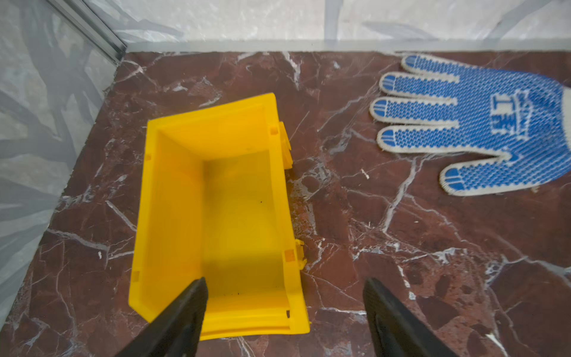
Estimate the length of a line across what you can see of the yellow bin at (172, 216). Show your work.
True size ≈ 12.3 cm
Opposite edges: (137, 224), (290, 213)
Size in pixels = sqrt((290 - 137)^2 + (224 - 213)^2) = 153 px
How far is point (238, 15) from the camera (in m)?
0.291
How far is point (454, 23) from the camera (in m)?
0.252
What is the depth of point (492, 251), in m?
0.179
